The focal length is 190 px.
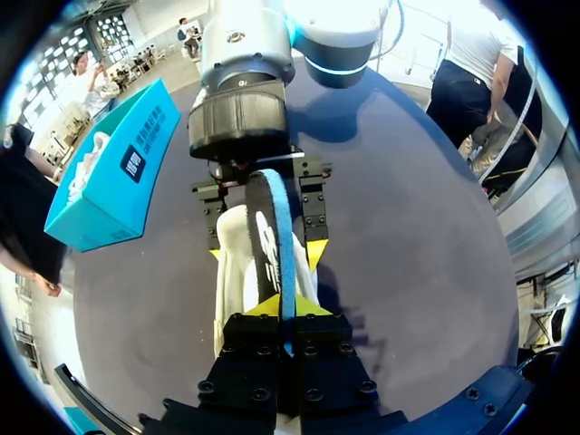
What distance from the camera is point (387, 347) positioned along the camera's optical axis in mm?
163

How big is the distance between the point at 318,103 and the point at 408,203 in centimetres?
28.1

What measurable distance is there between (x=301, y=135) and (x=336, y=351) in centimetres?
32.0

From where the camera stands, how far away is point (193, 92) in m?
0.489

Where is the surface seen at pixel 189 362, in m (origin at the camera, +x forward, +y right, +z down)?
(0.172, -0.126, 0.180)

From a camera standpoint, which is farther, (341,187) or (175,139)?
(175,139)

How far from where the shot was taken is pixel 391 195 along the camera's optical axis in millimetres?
245

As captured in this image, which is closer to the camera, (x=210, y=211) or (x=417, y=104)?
(x=210, y=211)

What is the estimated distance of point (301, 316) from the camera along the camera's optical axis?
8.7 centimetres

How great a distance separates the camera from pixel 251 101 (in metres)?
0.090

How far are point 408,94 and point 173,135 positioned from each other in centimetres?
265.0

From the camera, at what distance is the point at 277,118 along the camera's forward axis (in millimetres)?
99

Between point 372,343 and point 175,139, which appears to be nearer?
point 372,343

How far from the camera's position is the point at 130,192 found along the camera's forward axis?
0.237 meters

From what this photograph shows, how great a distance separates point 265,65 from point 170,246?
0.261 meters

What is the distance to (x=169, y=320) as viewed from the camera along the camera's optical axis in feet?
0.649

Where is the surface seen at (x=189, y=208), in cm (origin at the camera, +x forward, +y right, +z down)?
(26.9, -15.3, -2.0)

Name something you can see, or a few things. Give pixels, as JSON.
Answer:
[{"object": "blue insole", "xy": [272, 236]}]
